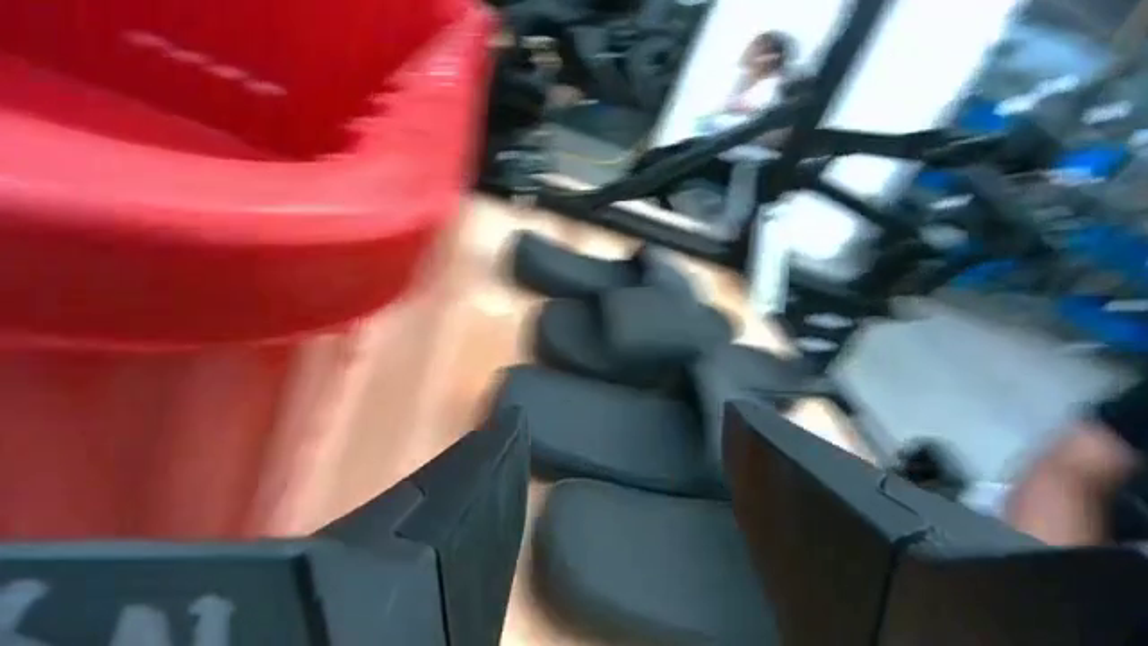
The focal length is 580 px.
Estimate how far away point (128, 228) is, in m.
0.061
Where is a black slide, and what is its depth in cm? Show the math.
Position in the image: (556, 271)
Endpoints: (512, 261), (690, 282)
Apparent size = √((690 − 512)² + (282 − 261)²) = 179 px
True size ≈ 17.0 cm
Depth = focal length × true size ÷ apparent size = 580 × 17.0 ÷ 179 = 55.1 cm
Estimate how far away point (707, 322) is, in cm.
56.9
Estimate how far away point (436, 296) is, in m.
0.478
